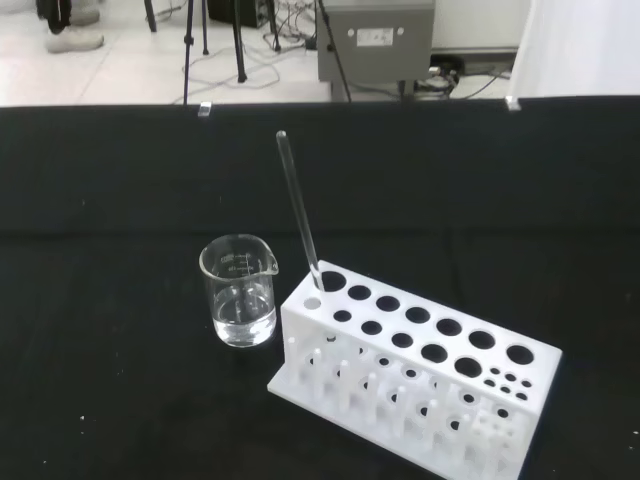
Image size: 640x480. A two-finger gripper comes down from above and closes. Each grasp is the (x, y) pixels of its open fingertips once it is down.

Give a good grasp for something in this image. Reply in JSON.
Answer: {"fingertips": [[195, 287], [279, 267]]}

